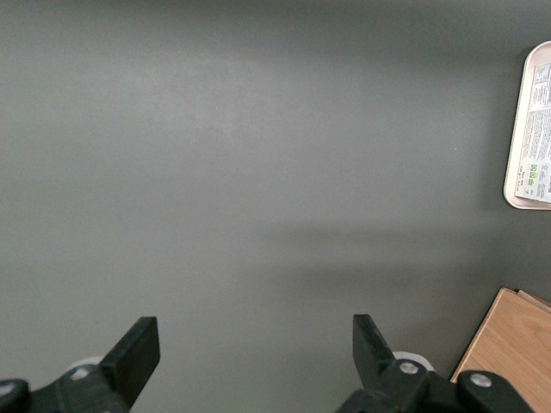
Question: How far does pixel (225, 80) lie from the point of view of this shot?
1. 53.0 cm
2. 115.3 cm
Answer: 1

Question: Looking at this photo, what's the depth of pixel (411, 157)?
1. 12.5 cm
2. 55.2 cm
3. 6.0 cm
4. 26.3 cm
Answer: 2

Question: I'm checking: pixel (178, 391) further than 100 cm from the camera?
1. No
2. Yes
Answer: 1

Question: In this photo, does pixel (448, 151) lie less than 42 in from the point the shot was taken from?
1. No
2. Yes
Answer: 2

